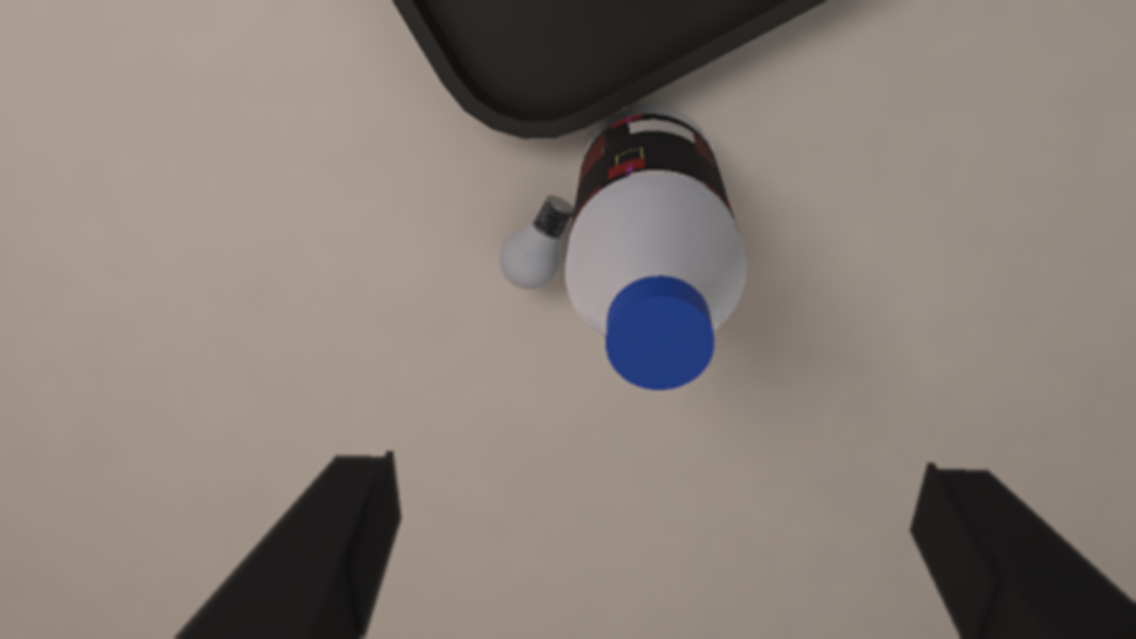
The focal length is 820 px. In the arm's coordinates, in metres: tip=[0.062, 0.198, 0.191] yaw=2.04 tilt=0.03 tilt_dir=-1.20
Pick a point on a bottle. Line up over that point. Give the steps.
Bottle: pixel (654, 245)
Spot straight below the gripper: (637, 92)
Offset right in the image ≈ 0.004 m
Offset up in the image ≈ -0.016 m
Image right, in the arm's axes = (cos(yaw), sin(yaw)) = (cos(2.04), sin(2.04)) = (-0.452, 0.892)
Image up, in the arm's axes = (-sin(yaw), cos(yaw)) = (-0.892, -0.452)
Move = offset right × image right + offset up × image up = 0.004 × (-0.452, 0.892) + (-0.016) × (-0.892, -0.452) = (0.012, 0.011) m
New position = tip + move = (0.062, 0.198) + (0.012, 0.011) = (0.074, 0.209) m
Distance to move = √(0.012² + 0.011²) = 0.016 m
Already lined up (within 0.02 m)? 0.016 < 0.02, so yes
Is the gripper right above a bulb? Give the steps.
Bulb: pixel (536, 245)
Spot straight below the gripper: (637, 92)
Offset right in the image ≈ -0.041 m
Offset up in the image ≈ -0.060 m
Image right, in the arm's axes = (cos(yaw), sin(yaw)) = (cos(2.04), sin(2.04)) = (-0.452, 0.892)
Image up, in the arm's axes = (-sin(yaw), cos(yaw)) = (-0.892, -0.452)
Move = offset right × image right + offset up × image up = -0.041 × (-0.452, 0.892) + (-0.060) × (-0.892, -0.452) = (0.072, -0.009) m
New position = tip + move = (0.062, 0.198) + (0.072, -0.009) = (0.134, 0.189) m
Distance to move = √(0.072² + (-0.009)²) = 0.073 m
Lined up (within 0.02 m)? 0.073 ≥ 0.02, so no
